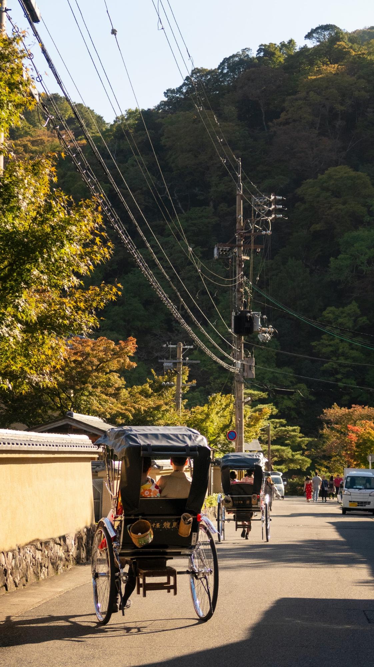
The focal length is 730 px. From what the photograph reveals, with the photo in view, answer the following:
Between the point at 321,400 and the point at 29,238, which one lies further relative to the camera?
the point at 321,400

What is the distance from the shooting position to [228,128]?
72.6 meters

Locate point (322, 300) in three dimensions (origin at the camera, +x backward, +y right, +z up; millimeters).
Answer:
(-69938, 12984, 3186)

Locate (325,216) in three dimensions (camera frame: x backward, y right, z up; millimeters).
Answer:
(-69938, 13239, 11216)

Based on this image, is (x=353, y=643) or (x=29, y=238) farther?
(x=29, y=238)

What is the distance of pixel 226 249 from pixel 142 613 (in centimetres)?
2671

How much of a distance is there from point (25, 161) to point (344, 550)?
9.62 metres

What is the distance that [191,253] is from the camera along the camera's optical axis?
183 feet

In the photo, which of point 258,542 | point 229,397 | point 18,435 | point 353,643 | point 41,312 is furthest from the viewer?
point 229,397

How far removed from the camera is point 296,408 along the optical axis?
211 feet

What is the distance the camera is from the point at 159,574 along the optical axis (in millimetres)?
7320

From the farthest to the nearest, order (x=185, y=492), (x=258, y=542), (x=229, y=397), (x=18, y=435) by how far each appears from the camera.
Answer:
1. (x=229, y=397)
2. (x=258, y=542)
3. (x=18, y=435)
4. (x=185, y=492)

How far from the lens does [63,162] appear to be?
64.0m

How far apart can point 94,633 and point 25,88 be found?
25.7ft

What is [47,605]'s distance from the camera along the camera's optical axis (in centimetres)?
834

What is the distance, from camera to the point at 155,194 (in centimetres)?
6950

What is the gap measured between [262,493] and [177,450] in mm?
10902

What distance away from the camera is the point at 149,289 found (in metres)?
68.5

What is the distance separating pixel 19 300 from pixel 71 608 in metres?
4.40

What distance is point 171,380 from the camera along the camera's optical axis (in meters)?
35.2

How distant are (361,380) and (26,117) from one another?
43333mm

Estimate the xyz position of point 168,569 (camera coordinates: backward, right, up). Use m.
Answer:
(-7.38, -0.19, -2.38)

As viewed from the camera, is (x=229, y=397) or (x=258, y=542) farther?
(x=229, y=397)
